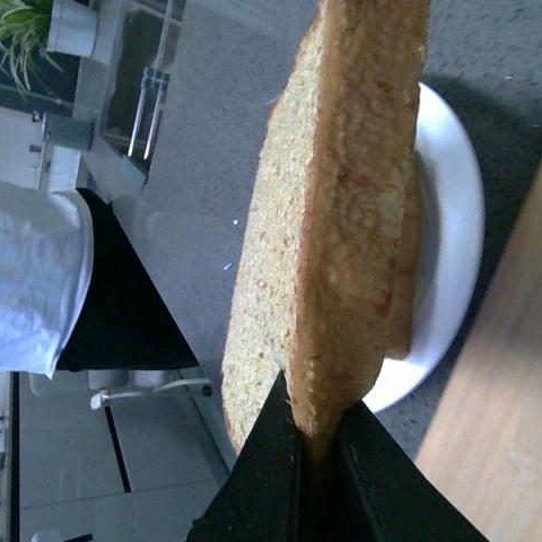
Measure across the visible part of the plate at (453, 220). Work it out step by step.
True size ≈ 12.2 cm
Opposite edges: (410, 392), (459, 121)
Size in the image = √((459 − 410)² + (392 − 121)²) = 275 px
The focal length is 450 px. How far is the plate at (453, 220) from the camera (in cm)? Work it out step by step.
Depth = focal length × true size ÷ size in the image = 450 × 12.2 ÷ 275 = 20.0 cm
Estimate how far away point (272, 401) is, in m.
0.082
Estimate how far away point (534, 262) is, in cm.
17.9
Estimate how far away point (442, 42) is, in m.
0.245
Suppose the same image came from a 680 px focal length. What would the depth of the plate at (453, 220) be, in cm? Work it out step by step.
Depth = focal length × true size ÷ size in the image = 680 × 12.2 ÷ 275 = 30.2 cm
